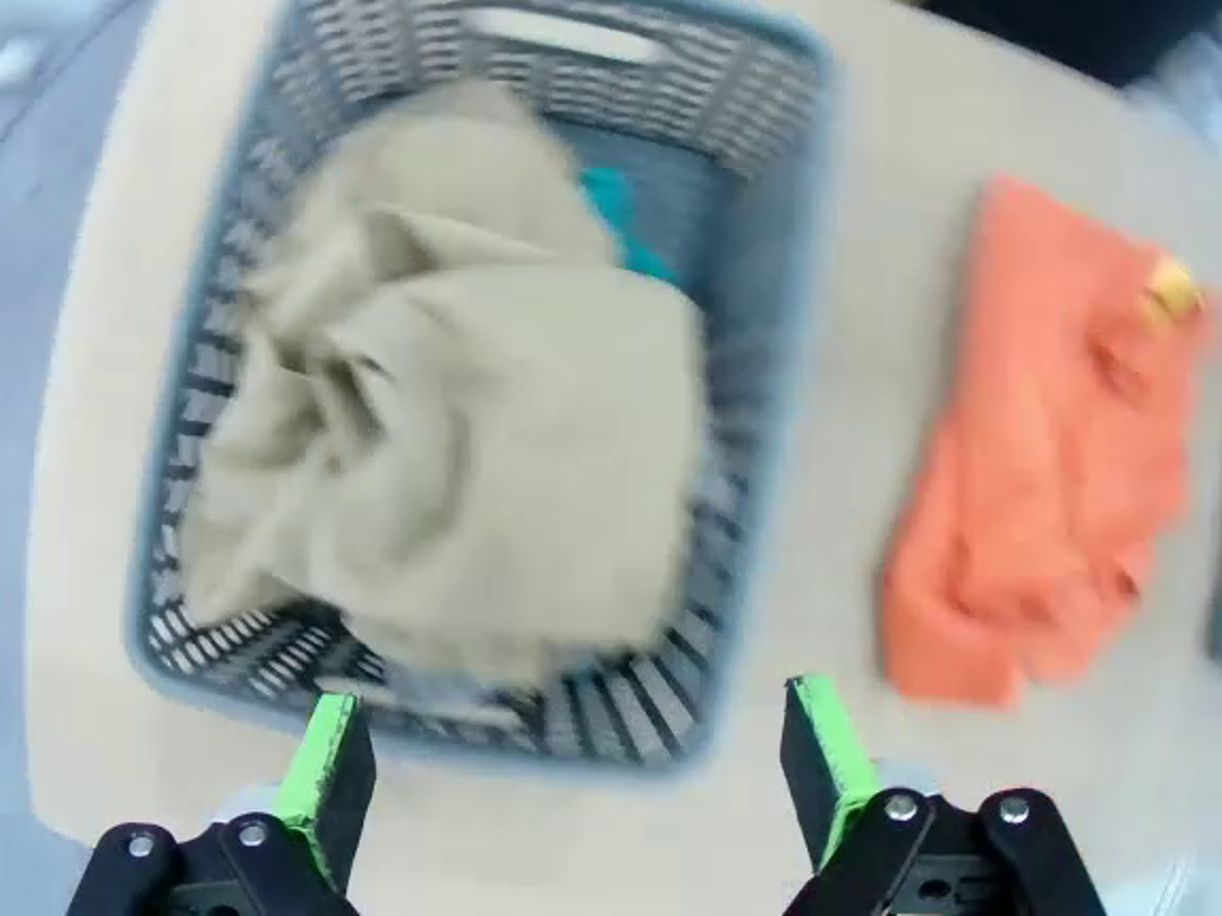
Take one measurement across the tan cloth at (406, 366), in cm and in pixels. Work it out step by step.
Real size ≈ 16.4 cm
Endpoints: (242, 332), (700, 427)
Apparent size = sqrt((700 - 242)^2 + (427 - 332)^2) = 468 px
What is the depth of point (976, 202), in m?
0.397
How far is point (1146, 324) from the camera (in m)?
0.337
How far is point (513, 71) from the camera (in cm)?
33.9
